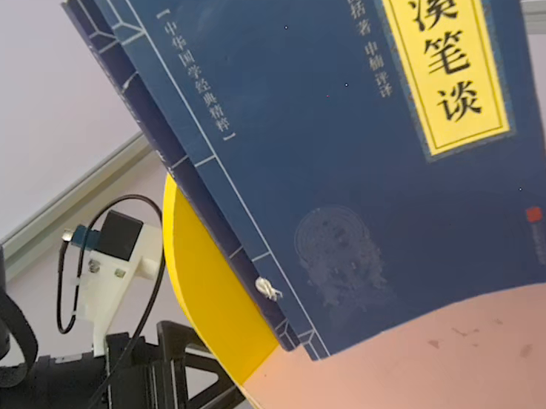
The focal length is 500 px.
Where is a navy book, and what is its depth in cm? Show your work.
Location: (307, 43)
Edge pixels: (191, 202), (522, 21)
Apparent size = sqrt((522 - 191)^2 + (202 - 21)^2) = 377 px
Physical size: about 14.0 cm
Depth = focal length * physical size / apparent size = 500 * 14.0 / 377 = 18.6 cm
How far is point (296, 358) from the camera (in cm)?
26.0
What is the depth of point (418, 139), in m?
0.199
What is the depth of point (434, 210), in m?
0.214
